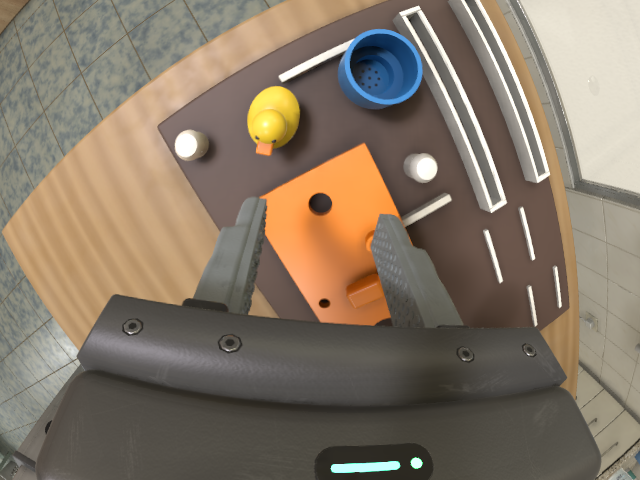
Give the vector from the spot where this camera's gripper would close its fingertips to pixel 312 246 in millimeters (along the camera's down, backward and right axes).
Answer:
(13, -88, -6)

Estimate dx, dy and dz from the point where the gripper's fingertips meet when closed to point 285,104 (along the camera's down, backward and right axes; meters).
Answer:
(-0.078, -0.037, -0.022)

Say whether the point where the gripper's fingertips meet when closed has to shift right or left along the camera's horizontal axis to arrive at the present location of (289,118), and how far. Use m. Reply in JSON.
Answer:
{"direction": "left", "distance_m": 0.020}

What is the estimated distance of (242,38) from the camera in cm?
20.7

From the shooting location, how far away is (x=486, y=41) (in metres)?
0.19

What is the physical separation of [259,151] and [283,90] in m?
0.04

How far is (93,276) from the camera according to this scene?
0.833ft

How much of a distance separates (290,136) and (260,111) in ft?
0.09

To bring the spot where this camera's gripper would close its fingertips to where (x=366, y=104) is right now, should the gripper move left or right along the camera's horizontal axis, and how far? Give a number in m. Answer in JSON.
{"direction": "right", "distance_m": 0.030}

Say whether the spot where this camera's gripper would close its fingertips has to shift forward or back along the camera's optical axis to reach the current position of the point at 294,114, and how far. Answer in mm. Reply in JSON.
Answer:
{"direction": "forward", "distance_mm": 41}

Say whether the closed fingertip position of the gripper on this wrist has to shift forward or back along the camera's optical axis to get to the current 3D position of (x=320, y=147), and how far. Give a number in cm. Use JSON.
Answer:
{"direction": "forward", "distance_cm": 7.8}

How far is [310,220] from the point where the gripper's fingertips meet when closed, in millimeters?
82

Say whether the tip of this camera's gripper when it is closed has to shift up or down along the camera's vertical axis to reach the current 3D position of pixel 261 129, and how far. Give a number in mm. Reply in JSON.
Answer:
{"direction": "up", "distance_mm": 56}

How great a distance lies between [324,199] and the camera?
0.24m

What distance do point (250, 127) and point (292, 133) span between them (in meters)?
0.03

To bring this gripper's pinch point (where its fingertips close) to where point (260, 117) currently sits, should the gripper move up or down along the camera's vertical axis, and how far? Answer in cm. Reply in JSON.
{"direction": "up", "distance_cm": 6.4}

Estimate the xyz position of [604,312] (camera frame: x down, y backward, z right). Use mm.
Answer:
(306, -945, 1200)

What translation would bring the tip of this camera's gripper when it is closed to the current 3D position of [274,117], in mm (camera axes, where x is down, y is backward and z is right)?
(-63, -22, -27)

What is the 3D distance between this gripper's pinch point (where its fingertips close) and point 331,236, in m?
0.09

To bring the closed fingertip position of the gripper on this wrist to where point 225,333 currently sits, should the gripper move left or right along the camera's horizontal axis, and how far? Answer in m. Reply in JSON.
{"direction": "left", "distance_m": 0.019}
